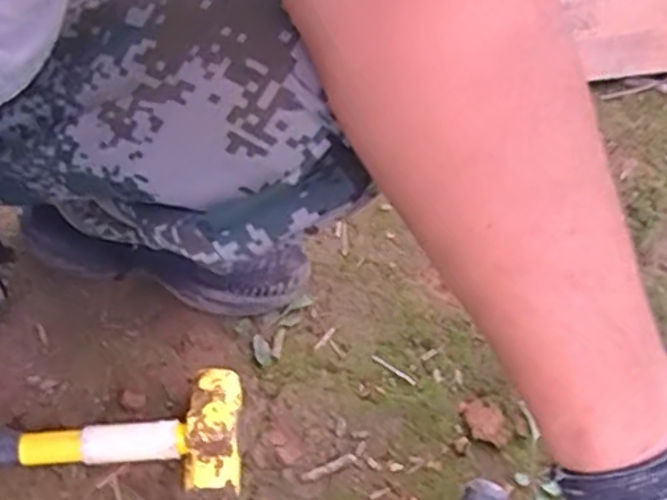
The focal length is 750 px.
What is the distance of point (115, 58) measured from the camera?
1.179 feet

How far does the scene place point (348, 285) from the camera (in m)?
0.753

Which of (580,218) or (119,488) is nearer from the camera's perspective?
(580,218)

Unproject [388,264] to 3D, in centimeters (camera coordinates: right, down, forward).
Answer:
(5.6, 1.5, 76.6)

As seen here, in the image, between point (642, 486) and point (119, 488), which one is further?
point (119, 488)

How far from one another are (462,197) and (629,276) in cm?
6.8

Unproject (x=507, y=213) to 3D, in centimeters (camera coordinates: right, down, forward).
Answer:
(6.2, -1.3, 26.9)

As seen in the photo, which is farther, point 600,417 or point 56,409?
point 56,409

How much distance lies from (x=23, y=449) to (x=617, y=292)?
0.519m

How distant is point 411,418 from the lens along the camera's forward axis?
0.675 meters

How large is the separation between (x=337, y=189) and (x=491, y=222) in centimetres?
10.7

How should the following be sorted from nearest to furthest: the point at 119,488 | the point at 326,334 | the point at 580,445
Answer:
the point at 580,445 → the point at 119,488 → the point at 326,334

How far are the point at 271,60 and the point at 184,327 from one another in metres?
0.438

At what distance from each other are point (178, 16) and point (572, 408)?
0.240 meters

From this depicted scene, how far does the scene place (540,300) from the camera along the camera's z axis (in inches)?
10.55

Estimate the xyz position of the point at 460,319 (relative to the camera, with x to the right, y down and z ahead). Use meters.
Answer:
(0.123, 0.069, 0.734)

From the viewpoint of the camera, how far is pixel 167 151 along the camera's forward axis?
37.2 centimetres

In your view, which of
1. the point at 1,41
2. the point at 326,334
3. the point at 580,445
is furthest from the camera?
the point at 326,334

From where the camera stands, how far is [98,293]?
2.433ft

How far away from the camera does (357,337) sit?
2.378 ft

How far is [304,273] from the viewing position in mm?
712

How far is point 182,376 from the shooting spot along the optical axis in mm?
697

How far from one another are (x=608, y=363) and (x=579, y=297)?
25 millimetres
